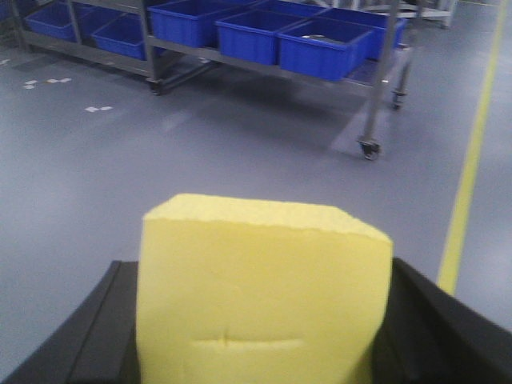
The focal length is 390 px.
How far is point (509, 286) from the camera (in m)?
1.363
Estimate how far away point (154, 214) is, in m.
0.084
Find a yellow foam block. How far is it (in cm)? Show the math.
Pixel: (260, 289)
Endpoints: (138, 288), (389, 288)
Size in pixels = 389 - 138 = 251 px
Real size ≈ 5.6 cm
Depth = focal length * real size / size in pixels = 390 * 5.6 / 251 = 8.7 cm
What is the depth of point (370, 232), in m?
0.090
